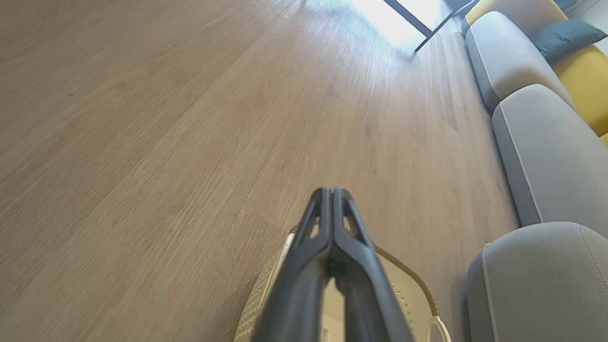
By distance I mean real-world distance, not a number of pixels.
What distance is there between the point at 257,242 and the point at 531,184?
44.86 inches

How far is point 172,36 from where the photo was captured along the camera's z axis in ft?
2.50

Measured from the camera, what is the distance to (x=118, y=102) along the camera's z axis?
1.988 feet

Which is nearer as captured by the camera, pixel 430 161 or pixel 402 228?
pixel 402 228

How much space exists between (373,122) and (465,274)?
53.2 centimetres

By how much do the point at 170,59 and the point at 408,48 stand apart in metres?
1.23

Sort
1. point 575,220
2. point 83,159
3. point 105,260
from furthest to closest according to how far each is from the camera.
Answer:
point 575,220 → point 83,159 → point 105,260

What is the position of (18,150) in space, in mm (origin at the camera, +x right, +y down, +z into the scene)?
(-413, -31, 489)

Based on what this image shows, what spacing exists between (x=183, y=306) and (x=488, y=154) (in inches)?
55.15

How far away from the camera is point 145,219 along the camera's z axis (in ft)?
1.70

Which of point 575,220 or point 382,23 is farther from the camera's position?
point 382,23

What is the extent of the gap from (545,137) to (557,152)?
0.11 m

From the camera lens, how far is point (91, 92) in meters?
0.59

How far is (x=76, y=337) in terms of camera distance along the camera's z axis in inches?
15.81

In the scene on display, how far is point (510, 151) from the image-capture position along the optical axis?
52.59 inches

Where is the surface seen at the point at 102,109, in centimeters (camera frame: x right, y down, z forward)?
(-35.3, -10.9, 58.5)

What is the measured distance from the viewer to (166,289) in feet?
1.56

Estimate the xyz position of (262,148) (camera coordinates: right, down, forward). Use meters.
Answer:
(-0.091, -0.052, 0.717)

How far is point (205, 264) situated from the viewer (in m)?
0.52

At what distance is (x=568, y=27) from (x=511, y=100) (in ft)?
3.92

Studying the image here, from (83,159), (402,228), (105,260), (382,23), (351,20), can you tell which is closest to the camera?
(105,260)

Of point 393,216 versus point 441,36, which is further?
point 441,36

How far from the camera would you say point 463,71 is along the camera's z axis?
1.87 metres
